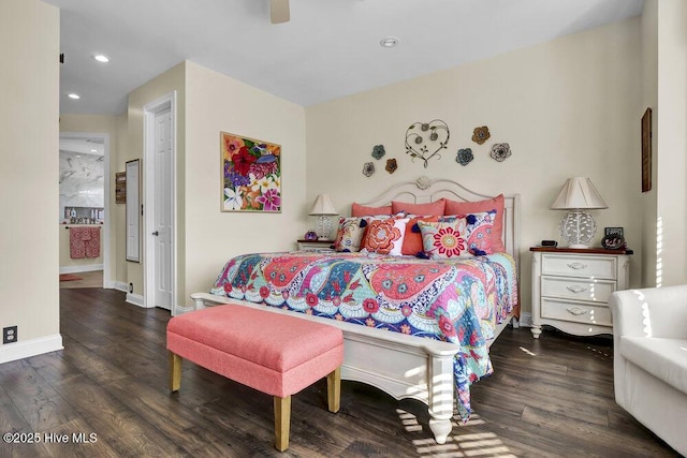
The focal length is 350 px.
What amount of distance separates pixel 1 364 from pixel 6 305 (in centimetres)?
40

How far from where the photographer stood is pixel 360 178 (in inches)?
174

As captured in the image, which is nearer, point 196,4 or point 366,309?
point 366,309

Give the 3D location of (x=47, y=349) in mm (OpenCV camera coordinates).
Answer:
(-2221, 903, 2629)

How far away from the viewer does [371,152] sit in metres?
4.31

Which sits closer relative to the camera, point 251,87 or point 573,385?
point 573,385

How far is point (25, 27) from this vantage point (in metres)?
2.56

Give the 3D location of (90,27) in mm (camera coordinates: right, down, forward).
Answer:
(-2137, -1706, 2959)

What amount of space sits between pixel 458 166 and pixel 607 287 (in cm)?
170

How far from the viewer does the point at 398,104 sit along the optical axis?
409 centimetres

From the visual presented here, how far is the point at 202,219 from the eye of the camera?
12.1 feet

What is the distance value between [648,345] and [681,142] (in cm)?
144

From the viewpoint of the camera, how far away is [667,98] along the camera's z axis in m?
2.21

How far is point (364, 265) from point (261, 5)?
213 cm

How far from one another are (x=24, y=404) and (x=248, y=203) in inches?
105

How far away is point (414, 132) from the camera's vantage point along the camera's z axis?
13.1 feet

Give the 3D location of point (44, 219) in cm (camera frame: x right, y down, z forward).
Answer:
(-226, -7, 264)

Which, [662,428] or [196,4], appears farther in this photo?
[196,4]

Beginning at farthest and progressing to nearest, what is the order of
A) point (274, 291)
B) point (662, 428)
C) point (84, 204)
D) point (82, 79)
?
point (84, 204)
point (82, 79)
point (274, 291)
point (662, 428)

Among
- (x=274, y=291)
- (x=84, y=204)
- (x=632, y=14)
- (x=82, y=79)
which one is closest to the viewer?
(x=274, y=291)

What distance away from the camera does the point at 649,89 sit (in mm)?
2492

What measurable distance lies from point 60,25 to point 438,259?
3681 mm

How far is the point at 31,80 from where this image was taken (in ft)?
8.48
